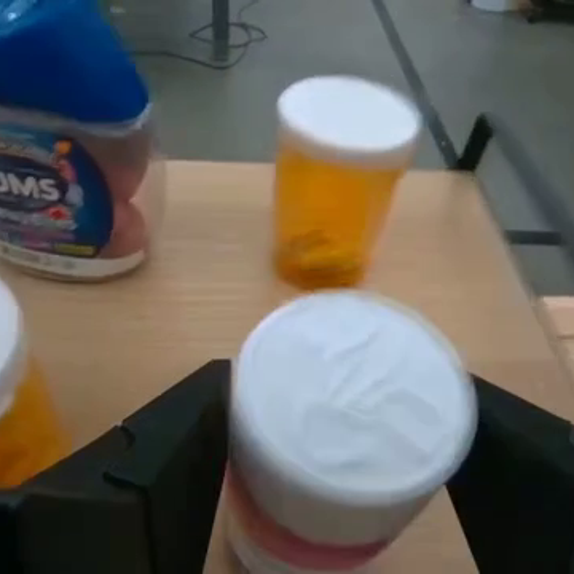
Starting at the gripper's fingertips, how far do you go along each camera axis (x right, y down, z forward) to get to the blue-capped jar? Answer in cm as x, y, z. (-7.9, -7.3, 2.6)
